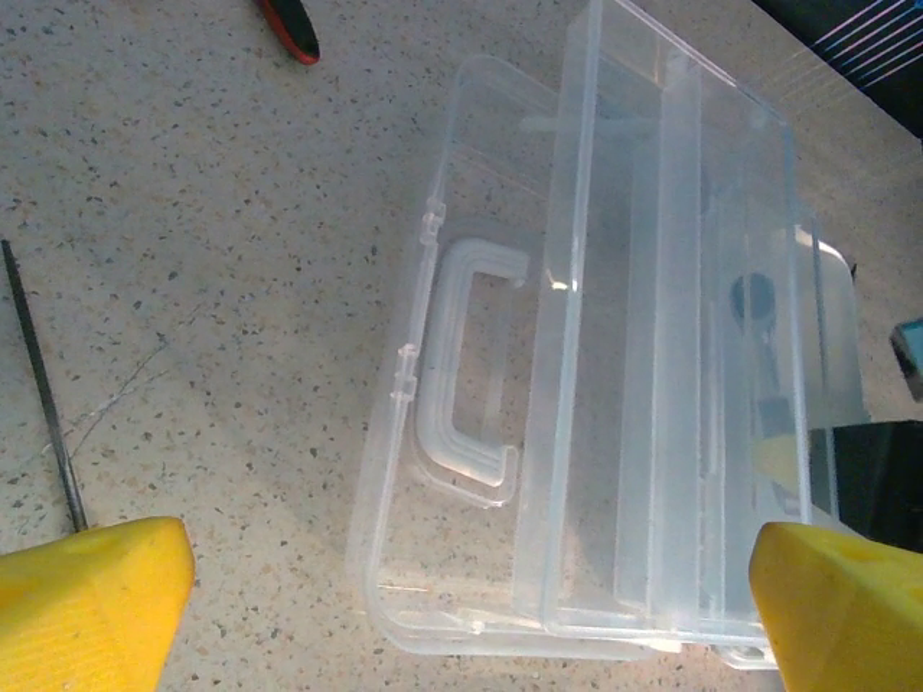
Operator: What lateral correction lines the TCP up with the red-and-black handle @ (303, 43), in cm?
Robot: 8.3 centimetres to the left
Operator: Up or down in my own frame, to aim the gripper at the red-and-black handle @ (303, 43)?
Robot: Up
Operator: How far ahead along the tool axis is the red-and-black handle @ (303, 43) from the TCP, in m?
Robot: About 0.240 metres
